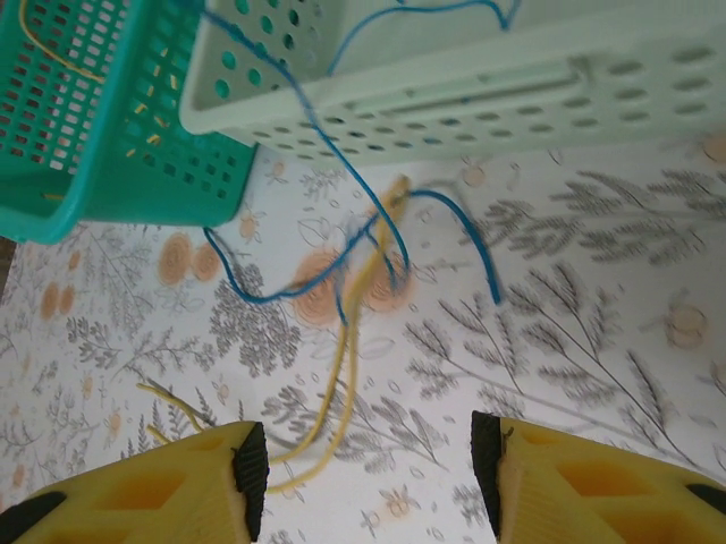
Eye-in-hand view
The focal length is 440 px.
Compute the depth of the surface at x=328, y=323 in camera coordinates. ~23.0 cm
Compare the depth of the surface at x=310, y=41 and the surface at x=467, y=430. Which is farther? the surface at x=310, y=41
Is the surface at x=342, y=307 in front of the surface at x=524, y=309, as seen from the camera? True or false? false
